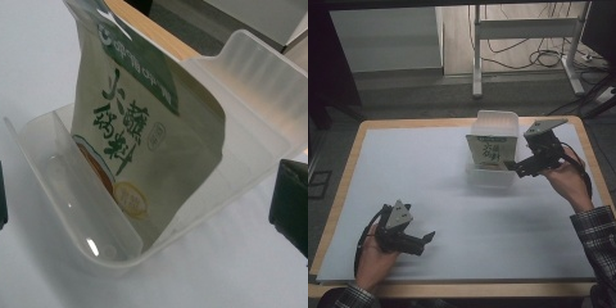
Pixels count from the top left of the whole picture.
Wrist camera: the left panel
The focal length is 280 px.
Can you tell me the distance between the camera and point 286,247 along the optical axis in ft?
0.870

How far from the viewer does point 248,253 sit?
0.830 ft

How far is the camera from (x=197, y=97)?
0.119 metres

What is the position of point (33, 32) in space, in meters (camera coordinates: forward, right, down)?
(0.359, -0.163, -0.165)

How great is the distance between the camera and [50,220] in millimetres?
229

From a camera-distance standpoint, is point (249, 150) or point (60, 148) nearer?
point (60, 148)

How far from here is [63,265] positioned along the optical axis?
0.213 metres

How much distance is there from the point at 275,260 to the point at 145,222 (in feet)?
0.459

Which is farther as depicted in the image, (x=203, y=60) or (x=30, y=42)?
(x=30, y=42)

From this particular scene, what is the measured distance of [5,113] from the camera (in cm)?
28.0

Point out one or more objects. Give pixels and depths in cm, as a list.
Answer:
- bin [253,82]: 28.9 cm

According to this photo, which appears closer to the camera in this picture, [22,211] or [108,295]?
[108,295]

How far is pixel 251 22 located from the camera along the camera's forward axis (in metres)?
1.631

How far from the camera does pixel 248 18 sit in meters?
1.628

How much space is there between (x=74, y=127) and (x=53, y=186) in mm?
74

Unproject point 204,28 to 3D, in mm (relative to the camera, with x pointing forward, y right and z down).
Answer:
(1670, 287, -726)

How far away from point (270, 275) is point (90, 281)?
149 millimetres

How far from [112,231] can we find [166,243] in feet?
0.302
